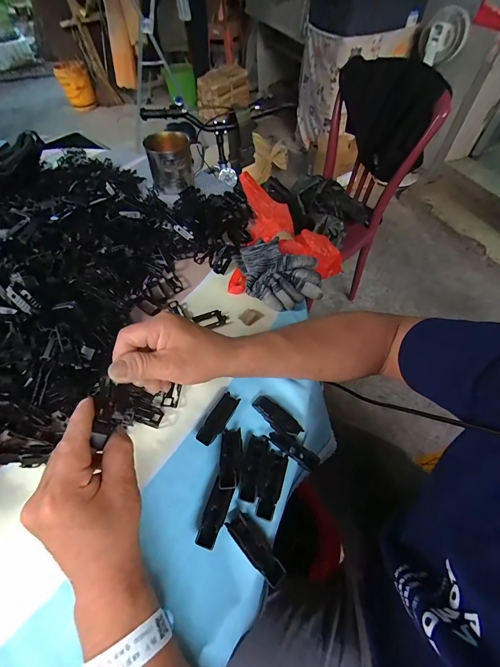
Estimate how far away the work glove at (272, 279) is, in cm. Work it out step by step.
Endpoints: (260, 239), (285, 310)
Physical size ≈ 11.6 cm
Apparent size = √((285 − 260)² + (310 − 239)²) = 75 px
Focal length ≈ 300 px
Distance from the camera = focal length × physical size / apparent size = 300 × 11.6 / 75 = 46.4 cm
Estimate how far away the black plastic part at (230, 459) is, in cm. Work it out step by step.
Endpoints: (233, 429), (228, 489)
Physical size ≈ 6.5 cm
Apparent size = √((233 − 228)² + (489 − 429)²) = 60 px
Distance from the camera = focal length × physical size / apparent size = 300 × 6.5 / 60 = 32.5 cm
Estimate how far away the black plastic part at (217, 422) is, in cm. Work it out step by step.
Endpoints: (233, 396), (202, 444)
Physical size ≈ 6.9 cm
Apparent size = √((233 − 202)² + (444 − 396)²) = 57 px
Distance from the camera = focal length × physical size / apparent size = 300 × 6.9 / 57 = 36.3 cm
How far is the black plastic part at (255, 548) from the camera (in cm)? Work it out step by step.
Endpoints: (231, 512), (281, 580)
Physical size ≈ 8.1 cm
Apparent size = √((281 − 231)² + (580 − 512)²) = 84 px
Distance from the camera = focal length × physical size / apparent size = 300 × 8.1 / 84 = 28.9 cm
